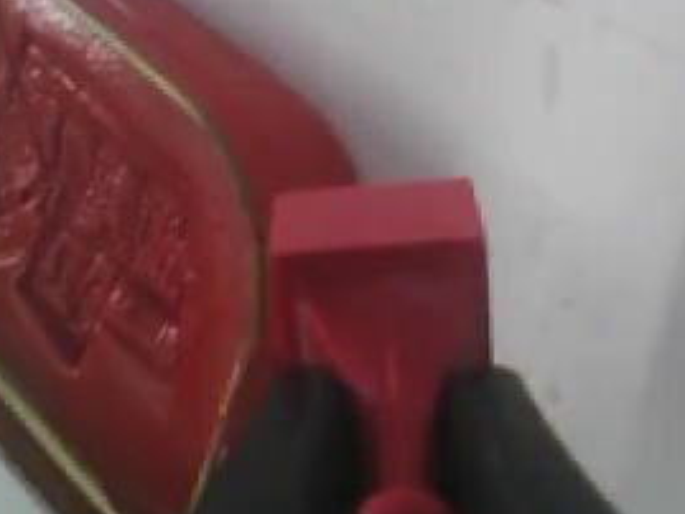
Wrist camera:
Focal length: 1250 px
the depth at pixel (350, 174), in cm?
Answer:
19.1
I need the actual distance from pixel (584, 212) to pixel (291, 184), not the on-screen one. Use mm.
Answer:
43
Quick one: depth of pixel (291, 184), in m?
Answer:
0.183
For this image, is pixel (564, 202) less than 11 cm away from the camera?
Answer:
no
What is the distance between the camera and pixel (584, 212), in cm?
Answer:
16.5
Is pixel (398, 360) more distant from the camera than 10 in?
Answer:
no
